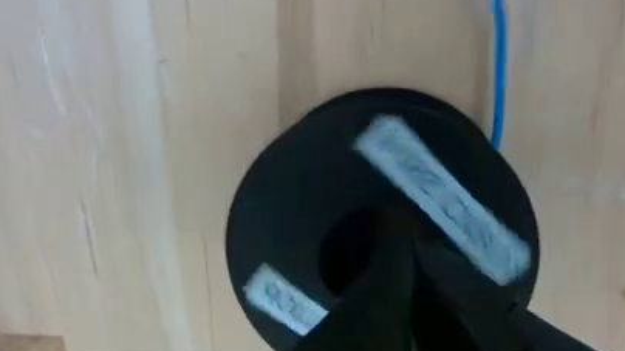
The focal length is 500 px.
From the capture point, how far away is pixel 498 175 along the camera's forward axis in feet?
0.39

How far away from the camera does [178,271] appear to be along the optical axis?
0.15 meters

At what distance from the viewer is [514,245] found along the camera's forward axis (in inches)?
4.86

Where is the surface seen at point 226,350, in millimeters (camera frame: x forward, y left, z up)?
(159, 27, -55)

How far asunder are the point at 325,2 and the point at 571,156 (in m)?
0.08

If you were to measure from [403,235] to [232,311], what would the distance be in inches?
2.99

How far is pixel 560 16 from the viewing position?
120 mm

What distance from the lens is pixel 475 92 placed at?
12.8 cm

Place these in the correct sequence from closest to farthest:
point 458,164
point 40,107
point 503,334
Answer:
point 503,334 < point 458,164 < point 40,107

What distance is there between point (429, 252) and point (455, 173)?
0.119 feet

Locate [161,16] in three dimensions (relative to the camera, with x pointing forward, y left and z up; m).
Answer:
(0.136, 0.040, 0.042)

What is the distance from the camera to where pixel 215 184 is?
0.14 m

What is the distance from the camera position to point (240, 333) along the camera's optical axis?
0.514 feet

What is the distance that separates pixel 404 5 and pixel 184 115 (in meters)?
0.07

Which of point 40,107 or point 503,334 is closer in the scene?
point 503,334

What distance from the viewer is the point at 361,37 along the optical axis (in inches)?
5.08

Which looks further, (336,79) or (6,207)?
(6,207)

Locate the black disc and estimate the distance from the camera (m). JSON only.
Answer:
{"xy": [313, 200], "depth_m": 0.127}
